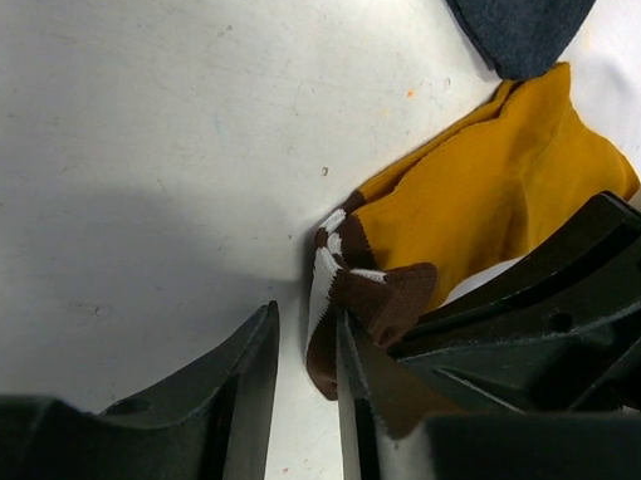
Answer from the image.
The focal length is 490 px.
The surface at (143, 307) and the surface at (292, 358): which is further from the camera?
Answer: the surface at (292, 358)
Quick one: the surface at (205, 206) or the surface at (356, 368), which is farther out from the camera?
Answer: the surface at (205, 206)
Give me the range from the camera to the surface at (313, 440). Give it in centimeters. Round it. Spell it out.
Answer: twenty-one centimetres
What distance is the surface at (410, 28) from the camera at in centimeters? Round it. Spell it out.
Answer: sixteen centimetres
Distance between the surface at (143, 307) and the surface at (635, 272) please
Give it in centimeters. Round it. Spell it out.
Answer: fifteen centimetres
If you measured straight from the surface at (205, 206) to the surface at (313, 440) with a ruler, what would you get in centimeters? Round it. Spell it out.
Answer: thirteen centimetres
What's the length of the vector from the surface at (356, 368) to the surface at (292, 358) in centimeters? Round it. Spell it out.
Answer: eight centimetres
